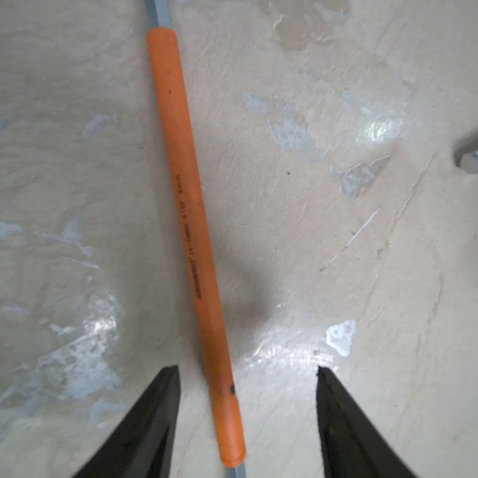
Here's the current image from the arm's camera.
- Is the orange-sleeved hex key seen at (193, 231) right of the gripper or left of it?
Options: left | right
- left
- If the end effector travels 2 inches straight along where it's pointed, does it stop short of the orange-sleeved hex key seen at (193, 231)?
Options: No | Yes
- No
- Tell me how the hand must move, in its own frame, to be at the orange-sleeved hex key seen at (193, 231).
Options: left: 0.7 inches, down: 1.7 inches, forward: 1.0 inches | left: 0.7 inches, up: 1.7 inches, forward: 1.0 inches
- left: 0.7 inches, up: 1.7 inches, forward: 1.0 inches
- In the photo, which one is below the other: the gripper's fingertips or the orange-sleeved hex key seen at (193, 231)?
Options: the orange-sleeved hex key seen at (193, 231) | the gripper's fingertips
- the gripper's fingertips
